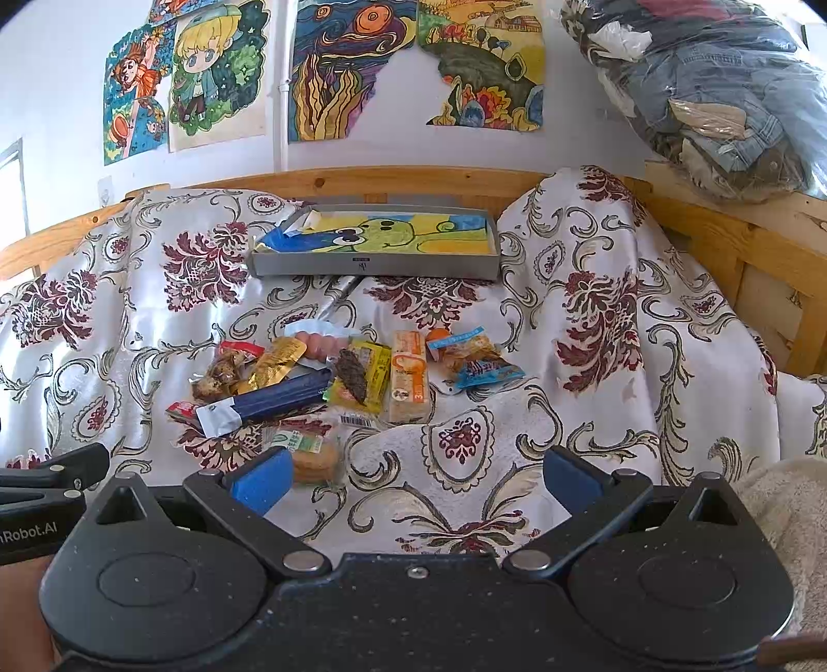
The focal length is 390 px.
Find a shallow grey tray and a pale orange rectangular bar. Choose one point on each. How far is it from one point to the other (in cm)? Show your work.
Shallow grey tray: at (372, 266), depth ≈ 50.6 cm
Pale orange rectangular bar: at (410, 378), depth ≈ 35.6 cm
Difference in the image plane ≈ 14.9 cm
Depth difference = 50.6 - 35.6 = 15.0 cm
Straight-line distance = √(difference in the image plane² + depth difference²) = √(14.9² + 15.0²) = 21.1 cm
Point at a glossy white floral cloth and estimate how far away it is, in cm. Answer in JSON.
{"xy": [594, 321], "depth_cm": 38.2}
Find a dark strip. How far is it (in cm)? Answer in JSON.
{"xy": [352, 370], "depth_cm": 38.1}
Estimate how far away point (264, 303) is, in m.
0.52
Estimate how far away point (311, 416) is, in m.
0.33
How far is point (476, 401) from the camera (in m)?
0.35
